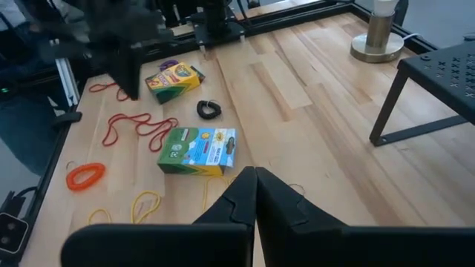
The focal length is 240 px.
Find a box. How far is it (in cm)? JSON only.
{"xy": [198, 149], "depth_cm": 36.1}
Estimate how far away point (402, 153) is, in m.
0.336
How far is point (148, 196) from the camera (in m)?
0.350
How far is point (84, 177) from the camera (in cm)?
39.1
